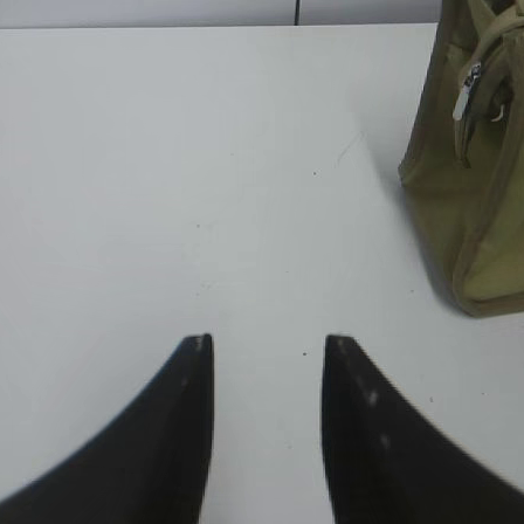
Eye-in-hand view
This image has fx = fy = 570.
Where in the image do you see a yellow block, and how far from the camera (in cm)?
I can't answer that: there isn't a yellow block in the photo.

